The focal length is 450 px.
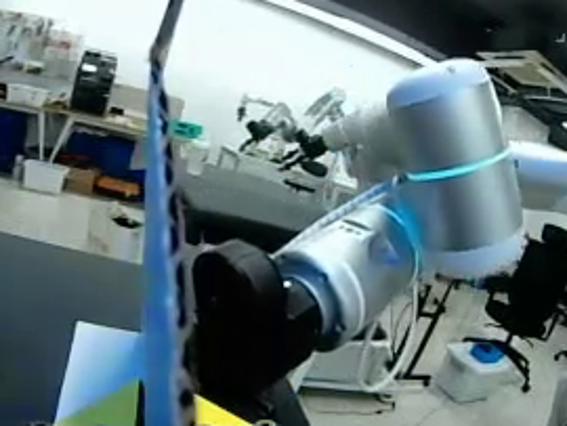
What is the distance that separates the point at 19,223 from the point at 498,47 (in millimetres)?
5615

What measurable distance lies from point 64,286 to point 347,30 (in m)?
5.225

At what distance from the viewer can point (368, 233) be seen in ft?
1.269

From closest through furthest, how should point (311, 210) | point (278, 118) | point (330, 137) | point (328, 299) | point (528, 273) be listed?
point (328, 299), point (330, 137), point (311, 210), point (278, 118), point (528, 273)

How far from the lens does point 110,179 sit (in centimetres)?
406.1

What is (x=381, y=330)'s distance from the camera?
2.002 m

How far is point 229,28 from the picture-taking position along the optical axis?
4.666 meters

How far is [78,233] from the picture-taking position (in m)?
2.905

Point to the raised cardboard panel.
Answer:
[162,236]

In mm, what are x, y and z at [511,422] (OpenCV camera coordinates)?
(1464, 1189, 2209)

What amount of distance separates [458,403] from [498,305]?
104.6cm

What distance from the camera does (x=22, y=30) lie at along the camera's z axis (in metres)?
3.987

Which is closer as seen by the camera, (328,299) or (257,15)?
(328,299)

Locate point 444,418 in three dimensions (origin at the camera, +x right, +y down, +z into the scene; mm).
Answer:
(907, 1031, 2051)

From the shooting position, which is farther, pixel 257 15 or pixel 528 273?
pixel 257 15

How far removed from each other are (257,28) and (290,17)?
17.50 inches

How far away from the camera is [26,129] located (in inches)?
149.62

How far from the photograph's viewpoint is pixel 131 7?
170.41 inches
